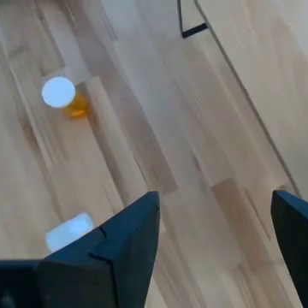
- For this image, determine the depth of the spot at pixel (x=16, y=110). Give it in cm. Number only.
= 49.4
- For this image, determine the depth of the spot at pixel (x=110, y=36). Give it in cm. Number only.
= 49.8
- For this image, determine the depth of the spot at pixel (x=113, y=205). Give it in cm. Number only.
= 43.9
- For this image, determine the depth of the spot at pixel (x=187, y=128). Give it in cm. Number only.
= 44.7
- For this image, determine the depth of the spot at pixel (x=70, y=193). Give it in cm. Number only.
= 45.3
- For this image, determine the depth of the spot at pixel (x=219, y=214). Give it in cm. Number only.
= 41.3
